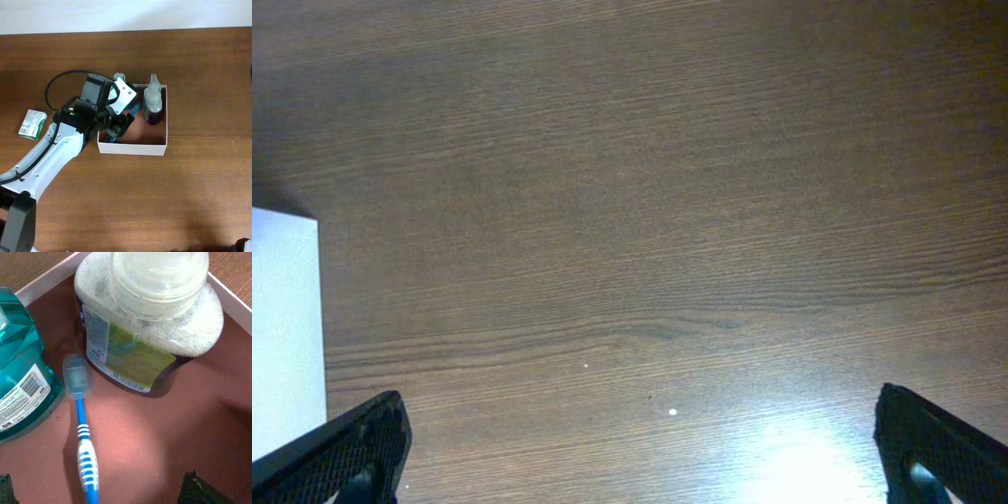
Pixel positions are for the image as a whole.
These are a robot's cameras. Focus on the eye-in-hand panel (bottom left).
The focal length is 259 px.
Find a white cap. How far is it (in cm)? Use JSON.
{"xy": [159, 282], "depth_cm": 10.3}
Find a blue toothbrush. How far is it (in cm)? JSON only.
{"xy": [84, 443], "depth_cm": 20.1}
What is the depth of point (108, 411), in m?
0.218
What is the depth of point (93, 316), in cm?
14.1
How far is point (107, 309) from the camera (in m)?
0.129
